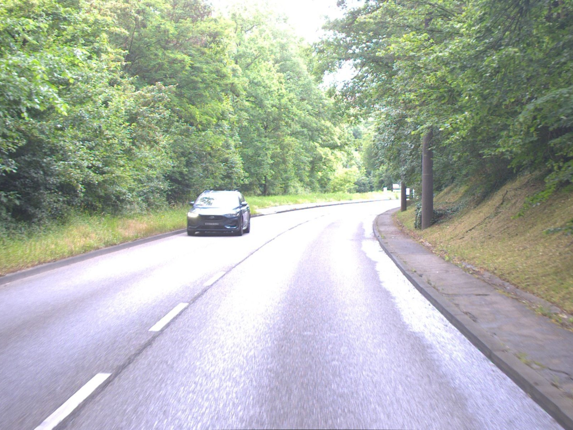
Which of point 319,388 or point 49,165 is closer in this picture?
point 319,388

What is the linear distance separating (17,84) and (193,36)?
3127 cm

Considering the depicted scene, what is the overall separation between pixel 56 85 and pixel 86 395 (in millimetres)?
16232

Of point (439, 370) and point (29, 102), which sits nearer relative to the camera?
point (439, 370)

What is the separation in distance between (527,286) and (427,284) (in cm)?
198

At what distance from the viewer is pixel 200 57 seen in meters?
51.1

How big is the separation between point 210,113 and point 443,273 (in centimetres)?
3820

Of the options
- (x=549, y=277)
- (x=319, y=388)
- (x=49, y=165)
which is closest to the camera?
(x=319, y=388)

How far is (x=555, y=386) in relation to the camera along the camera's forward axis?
9108 mm

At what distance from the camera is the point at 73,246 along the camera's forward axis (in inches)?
984

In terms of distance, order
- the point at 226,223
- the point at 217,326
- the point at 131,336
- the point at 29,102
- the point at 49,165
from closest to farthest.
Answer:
the point at 131,336, the point at 217,326, the point at 29,102, the point at 49,165, the point at 226,223

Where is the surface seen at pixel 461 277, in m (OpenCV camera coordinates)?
(2.82, 1.00, 19.73)

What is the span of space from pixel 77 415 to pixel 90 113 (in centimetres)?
2119

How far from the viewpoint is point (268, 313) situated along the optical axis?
1503 centimetres

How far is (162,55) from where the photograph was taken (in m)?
51.7

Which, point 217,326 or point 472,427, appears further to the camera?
point 217,326

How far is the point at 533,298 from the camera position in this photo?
1597 cm

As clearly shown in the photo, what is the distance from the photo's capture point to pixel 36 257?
2228 cm

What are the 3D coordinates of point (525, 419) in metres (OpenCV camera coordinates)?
(1.61, 1.37, 8.27)

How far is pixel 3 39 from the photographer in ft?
81.7

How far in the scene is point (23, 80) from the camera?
23225 millimetres

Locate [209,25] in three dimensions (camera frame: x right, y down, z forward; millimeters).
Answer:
(-3480, -8495, 55369)

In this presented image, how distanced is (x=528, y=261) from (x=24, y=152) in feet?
44.3
